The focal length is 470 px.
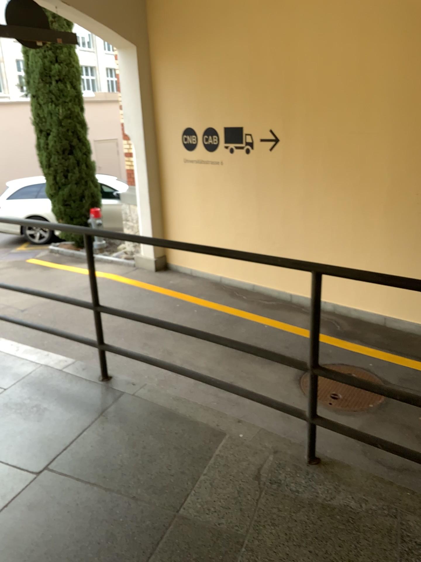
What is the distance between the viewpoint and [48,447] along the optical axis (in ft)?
7.45

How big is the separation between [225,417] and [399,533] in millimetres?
974

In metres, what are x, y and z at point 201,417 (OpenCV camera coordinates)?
(-0.04, 0.74, 2.46)

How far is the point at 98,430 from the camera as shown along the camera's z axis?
7.82ft

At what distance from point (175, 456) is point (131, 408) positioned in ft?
1.53

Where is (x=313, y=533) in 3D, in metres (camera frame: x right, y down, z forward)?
(0.39, 0.97, 1.76)

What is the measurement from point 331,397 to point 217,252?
2337 millimetres

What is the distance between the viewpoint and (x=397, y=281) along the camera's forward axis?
172 cm

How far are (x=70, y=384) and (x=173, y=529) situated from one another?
126cm

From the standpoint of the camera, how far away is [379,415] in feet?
12.7

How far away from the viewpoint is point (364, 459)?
3199mm

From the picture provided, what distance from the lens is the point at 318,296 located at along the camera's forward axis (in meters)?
1.83

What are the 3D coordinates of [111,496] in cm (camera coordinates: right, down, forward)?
(-41, 92, 197)

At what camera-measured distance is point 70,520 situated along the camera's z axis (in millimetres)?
1860

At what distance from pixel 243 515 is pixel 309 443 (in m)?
0.43

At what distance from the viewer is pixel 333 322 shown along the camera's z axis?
491 cm

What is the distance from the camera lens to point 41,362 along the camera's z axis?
121 inches
